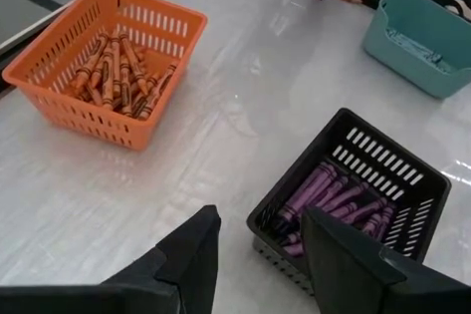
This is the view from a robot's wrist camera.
is the orange basket @ column 161, row 26 on the right or left of the robot hand in this shot? -> left
To get the black basket @ column 350, row 143 over to the orange basket @ column 161, row 26, would it have to go right or left in the image? -> left
Quick one: in the image, is the black basket @ column 350, row 143 down or up from the orange basket @ column 161, row 26? -> down
